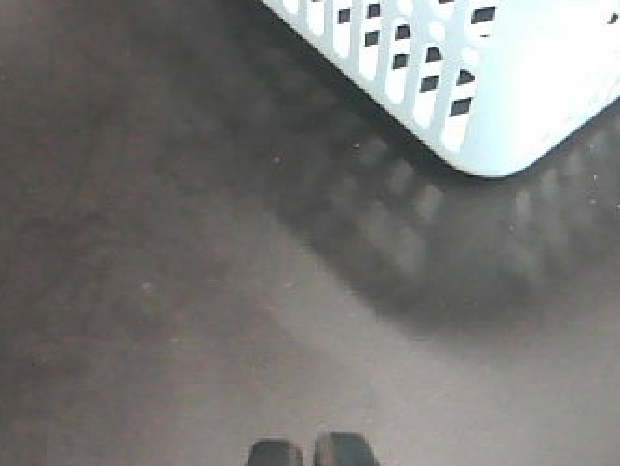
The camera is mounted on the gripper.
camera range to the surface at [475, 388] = 34.2 cm
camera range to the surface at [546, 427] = 33.4 cm
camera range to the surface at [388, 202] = 38.7 cm
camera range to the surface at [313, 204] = 38.5 cm
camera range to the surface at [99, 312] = 35.1 cm
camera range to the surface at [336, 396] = 33.7 cm
